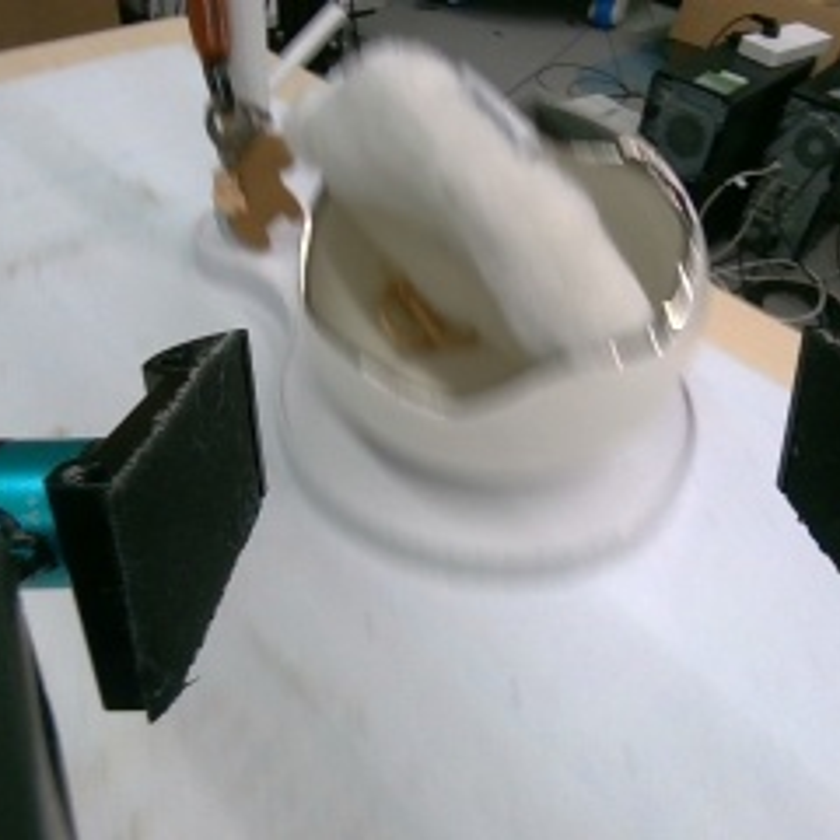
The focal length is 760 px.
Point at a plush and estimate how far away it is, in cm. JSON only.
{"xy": [421, 148], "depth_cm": 17.7}
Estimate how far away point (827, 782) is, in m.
0.223
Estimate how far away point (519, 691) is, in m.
0.232
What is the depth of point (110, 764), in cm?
20.5
